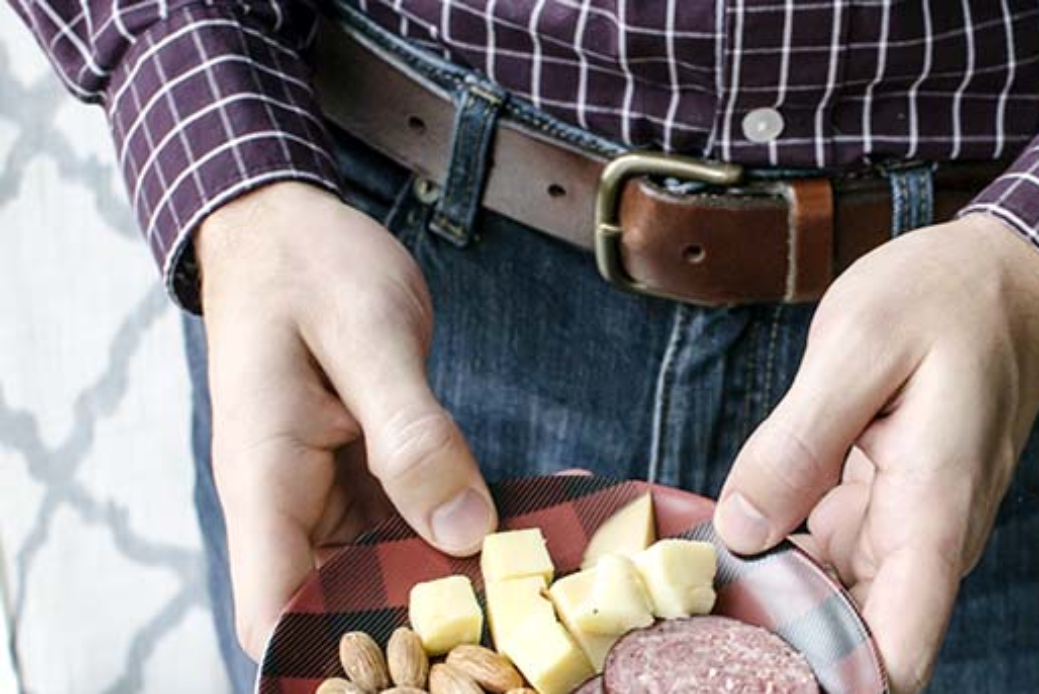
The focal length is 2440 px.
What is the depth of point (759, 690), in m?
0.644
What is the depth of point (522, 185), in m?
0.691
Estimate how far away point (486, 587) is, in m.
0.670
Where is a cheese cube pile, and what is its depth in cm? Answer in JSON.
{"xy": [589, 595], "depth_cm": 66.3}
